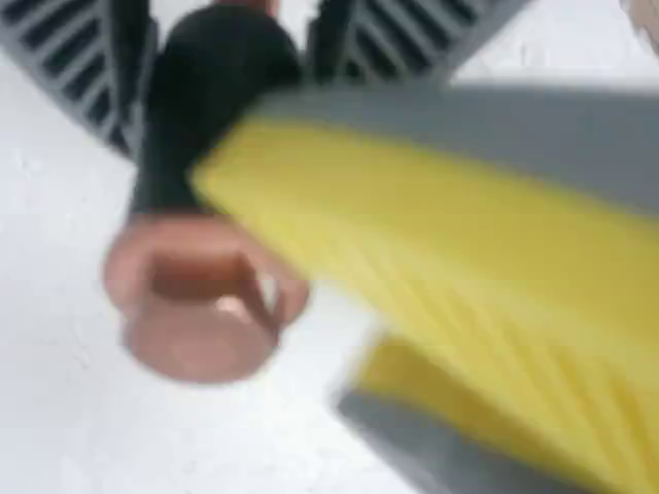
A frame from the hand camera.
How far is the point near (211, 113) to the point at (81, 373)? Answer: 0.206 m
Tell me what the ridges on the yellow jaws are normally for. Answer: Improving grip
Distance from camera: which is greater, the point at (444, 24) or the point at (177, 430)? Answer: the point at (177, 430)
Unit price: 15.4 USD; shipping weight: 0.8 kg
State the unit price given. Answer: 15.4 USD
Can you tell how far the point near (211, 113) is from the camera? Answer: 0.077 m
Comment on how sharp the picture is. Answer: The picture is blurry, with soft edges throughout.
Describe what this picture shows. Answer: Yellow and grey gripper jaws are near a black cylindrical part with a copper-coloured end, with dark ribbed pieces at the top, over a white surface.
